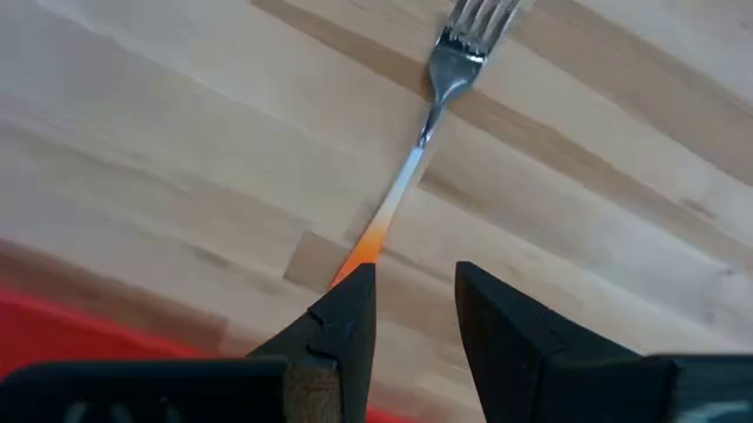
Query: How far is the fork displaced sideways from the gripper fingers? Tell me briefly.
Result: 0.035 metres right or so.
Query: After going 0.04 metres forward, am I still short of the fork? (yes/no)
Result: yes
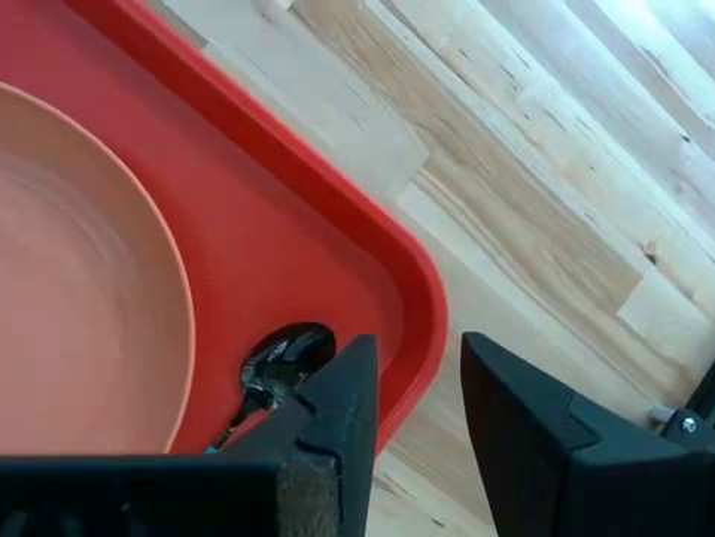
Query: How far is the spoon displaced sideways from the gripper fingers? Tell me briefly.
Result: 0.054 metres left or so.
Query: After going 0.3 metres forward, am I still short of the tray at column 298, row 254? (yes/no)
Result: no
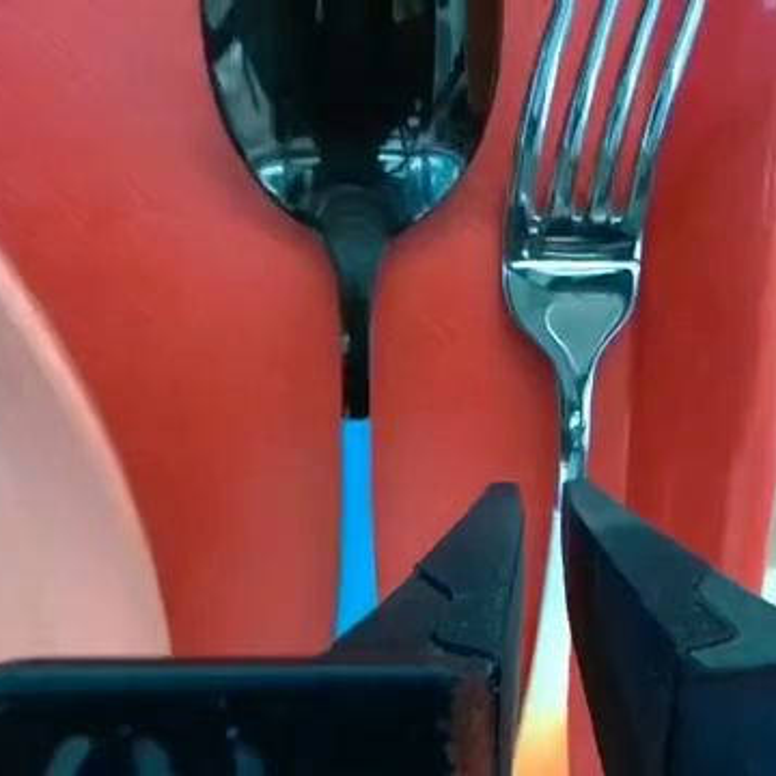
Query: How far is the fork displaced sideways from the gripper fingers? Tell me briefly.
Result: 0.007 metres right or so.
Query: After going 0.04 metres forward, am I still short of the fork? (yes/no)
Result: no
